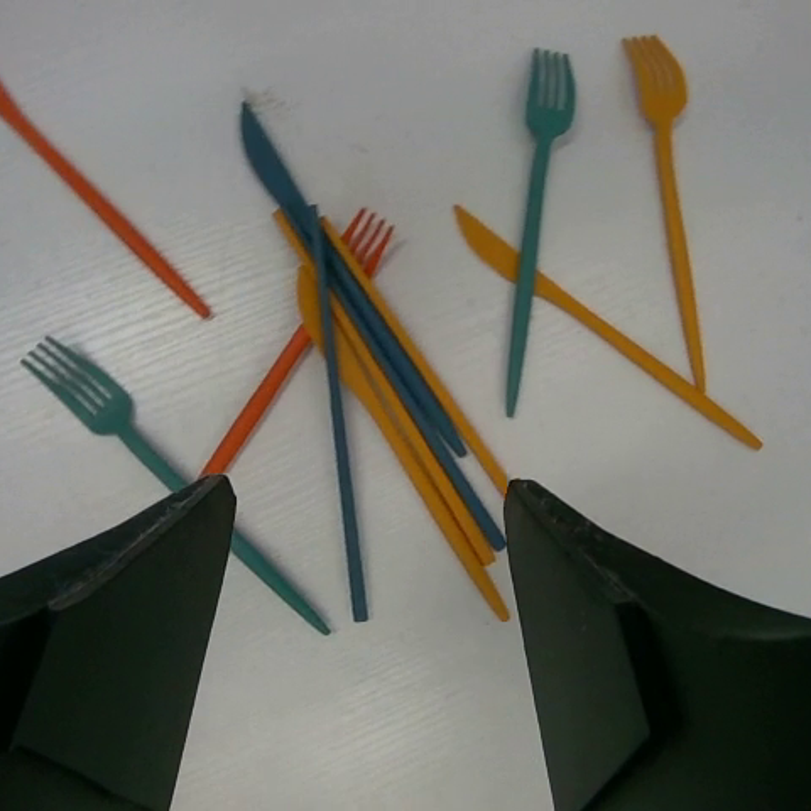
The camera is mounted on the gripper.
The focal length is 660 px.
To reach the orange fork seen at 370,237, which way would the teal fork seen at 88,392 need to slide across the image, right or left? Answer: Right.
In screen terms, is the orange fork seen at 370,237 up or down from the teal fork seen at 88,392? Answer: Up.
